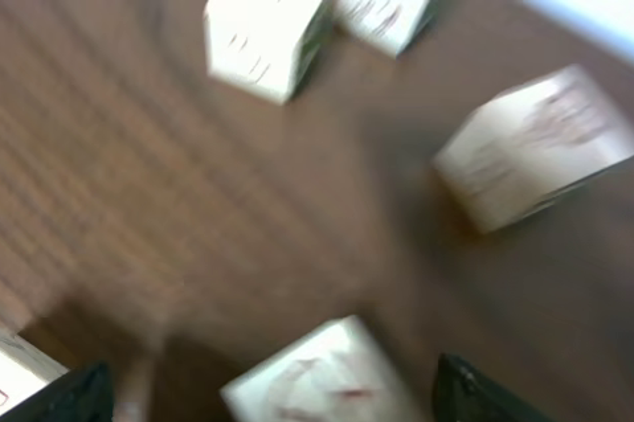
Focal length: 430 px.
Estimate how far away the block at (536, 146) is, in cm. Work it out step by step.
Physical size ≈ 3.1 cm
Edge pixels: (504, 93), (563, 192)
Size in the image = √((563 - 504)² + (192 - 93)²) = 115 px
Distance = focal length × physical size / size in the image = 430 × 3.1 / 115 = 11.6 cm
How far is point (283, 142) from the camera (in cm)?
14.4
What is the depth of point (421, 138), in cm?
14.8
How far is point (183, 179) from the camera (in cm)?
13.7
